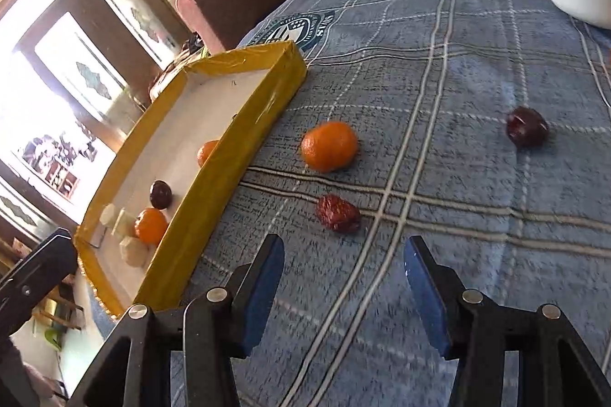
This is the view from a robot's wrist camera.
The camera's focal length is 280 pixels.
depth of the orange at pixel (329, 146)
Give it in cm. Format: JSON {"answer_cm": 17.7}
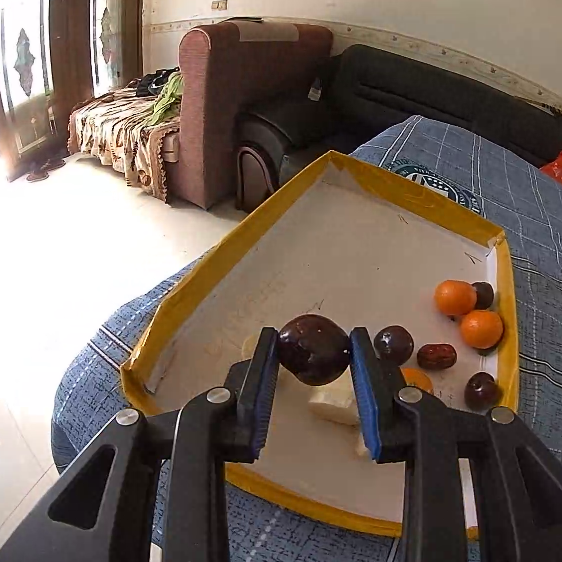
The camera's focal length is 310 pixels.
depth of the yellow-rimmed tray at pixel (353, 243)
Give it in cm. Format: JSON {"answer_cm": 29.1}
